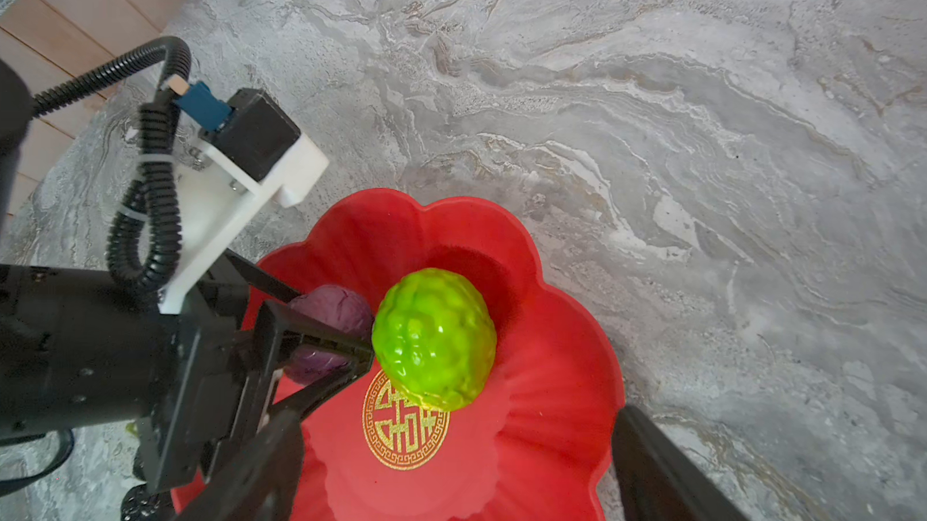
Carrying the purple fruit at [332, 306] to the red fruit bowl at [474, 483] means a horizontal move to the right in the frame.
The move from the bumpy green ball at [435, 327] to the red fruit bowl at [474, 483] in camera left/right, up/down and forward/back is 2.1 centimeters right, 9.2 centimeters down and 2.9 centimeters forward.
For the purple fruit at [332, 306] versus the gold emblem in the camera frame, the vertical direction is up.
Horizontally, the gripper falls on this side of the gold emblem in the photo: right
